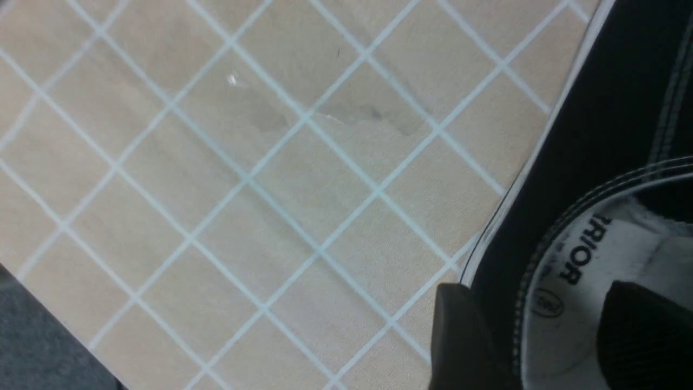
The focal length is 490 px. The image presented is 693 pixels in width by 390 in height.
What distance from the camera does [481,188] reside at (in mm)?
228

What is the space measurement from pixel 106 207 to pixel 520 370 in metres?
0.198

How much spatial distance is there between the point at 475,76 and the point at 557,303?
0.351 feet

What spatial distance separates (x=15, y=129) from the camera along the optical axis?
23.8cm

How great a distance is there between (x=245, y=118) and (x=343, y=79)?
0.164ft

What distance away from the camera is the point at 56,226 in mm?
241

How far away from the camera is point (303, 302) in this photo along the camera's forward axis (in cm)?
23.7

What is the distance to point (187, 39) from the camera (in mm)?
231

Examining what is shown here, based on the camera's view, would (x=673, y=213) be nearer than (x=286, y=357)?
Yes

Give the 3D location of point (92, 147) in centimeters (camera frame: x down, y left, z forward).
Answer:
(-2.6, 12.3, 23.7)

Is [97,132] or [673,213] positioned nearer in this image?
[673,213]

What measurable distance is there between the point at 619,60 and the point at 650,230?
7.3cm

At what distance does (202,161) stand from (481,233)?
0.137 meters

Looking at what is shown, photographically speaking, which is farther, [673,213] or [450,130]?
[450,130]

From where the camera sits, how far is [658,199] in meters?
0.164

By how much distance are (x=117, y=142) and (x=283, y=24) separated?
9.8 cm

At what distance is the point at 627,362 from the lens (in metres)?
0.108

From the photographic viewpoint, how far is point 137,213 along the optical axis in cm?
23.8

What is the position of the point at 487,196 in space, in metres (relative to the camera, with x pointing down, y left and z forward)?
(-0.002, -0.065, 0.228)

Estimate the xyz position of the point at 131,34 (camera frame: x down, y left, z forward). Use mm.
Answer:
(-79, 103, 232)

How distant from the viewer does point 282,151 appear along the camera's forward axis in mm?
232
